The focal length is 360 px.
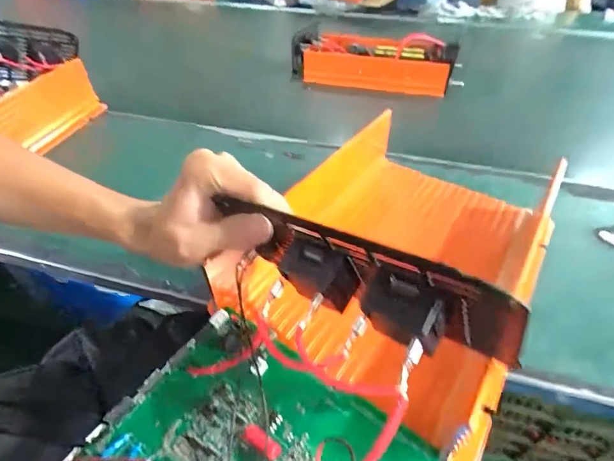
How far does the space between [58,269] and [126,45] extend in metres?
1.39

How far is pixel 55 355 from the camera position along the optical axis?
1.410 ft

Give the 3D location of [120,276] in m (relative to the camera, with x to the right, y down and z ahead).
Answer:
(-0.169, 0.043, 0.337)

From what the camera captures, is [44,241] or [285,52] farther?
[285,52]

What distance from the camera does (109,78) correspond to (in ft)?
5.00

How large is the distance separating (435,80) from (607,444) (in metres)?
0.79

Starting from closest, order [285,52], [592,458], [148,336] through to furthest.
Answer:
[148,336]
[592,458]
[285,52]

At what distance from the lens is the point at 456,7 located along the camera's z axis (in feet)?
3.80

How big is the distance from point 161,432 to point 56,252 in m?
0.22

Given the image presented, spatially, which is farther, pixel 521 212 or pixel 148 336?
pixel 148 336

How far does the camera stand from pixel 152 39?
1.41 metres

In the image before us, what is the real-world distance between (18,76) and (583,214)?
79.2 centimetres

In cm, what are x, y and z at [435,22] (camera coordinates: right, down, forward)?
(41.0, -65.9, 115.2)

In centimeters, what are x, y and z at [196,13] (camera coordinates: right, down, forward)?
(-38.1, -75.4, 129.5)

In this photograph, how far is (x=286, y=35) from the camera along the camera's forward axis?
1.22m

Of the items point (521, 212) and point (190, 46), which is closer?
point (521, 212)

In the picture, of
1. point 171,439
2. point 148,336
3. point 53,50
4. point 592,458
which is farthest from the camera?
point 592,458

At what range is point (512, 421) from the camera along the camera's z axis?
2.414ft

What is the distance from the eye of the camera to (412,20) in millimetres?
1128

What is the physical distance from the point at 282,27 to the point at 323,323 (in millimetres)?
1237

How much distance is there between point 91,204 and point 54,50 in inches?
19.07

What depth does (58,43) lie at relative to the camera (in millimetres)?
605

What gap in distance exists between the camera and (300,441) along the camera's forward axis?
0.722 feet
